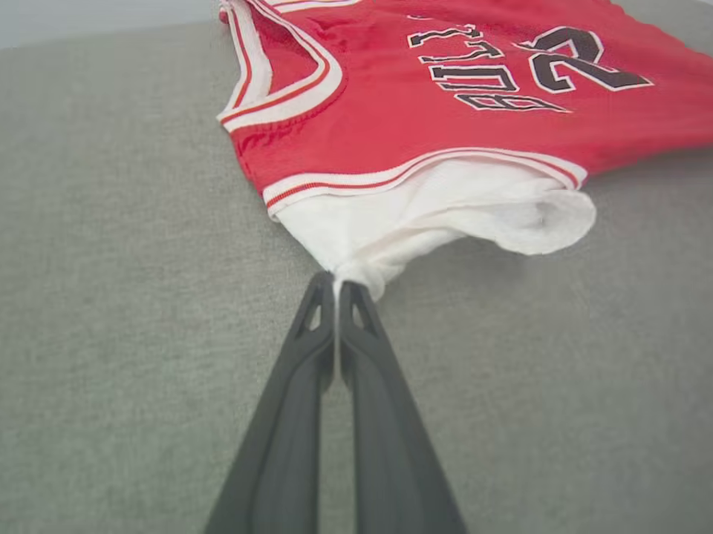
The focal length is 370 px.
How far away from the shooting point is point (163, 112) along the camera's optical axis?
0.787 feet

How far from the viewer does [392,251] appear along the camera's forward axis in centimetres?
15.1

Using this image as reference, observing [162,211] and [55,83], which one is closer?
[162,211]

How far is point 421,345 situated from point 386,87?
0.621ft

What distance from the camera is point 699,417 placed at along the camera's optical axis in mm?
157

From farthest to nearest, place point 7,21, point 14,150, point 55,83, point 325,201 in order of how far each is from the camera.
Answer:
point 7,21 > point 55,83 > point 14,150 > point 325,201

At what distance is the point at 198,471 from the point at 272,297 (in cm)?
7.4

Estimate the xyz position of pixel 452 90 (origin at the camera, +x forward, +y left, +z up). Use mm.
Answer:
(256, -69, 127)

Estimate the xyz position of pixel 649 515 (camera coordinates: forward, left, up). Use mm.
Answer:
(139, -115, -98)

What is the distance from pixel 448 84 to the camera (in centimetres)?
26.1

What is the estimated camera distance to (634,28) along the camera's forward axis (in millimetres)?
327

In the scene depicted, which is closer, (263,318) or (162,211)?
(263,318)

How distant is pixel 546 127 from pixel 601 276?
0.10 meters

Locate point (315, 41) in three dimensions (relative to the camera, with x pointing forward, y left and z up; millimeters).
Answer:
(277, 32, 177)

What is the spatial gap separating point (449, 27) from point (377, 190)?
225 millimetres

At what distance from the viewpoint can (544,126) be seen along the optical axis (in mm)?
228

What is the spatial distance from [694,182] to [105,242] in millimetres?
352

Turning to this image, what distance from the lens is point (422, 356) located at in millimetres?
162

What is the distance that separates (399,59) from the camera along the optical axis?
0.28 metres

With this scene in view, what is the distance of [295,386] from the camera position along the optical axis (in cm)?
6.8

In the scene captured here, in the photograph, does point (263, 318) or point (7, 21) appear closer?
point (263, 318)

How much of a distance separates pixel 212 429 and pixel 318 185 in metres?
0.12

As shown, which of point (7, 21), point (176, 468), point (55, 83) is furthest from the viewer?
point (7, 21)
